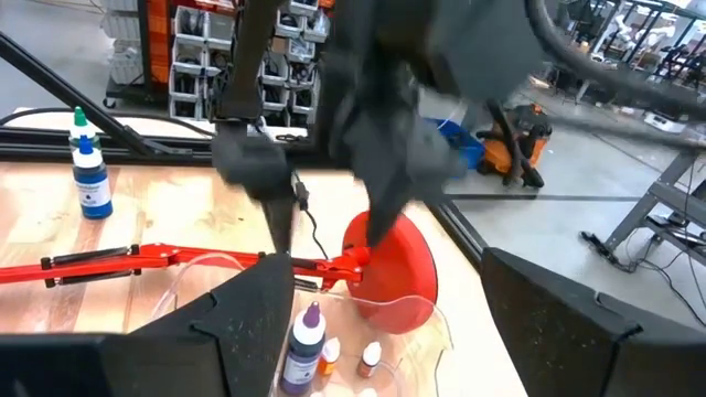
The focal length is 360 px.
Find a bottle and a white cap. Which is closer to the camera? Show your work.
Bottle: pixel (89, 165), depth ≈ 44.3 cm
White cap: pixel (373, 351), depth ≈ 38.3 cm
Depths: 38.3 < 44.3
Answer: white cap
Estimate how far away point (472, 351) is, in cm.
45.4
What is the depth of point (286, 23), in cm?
213.0
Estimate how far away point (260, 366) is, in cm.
7.6
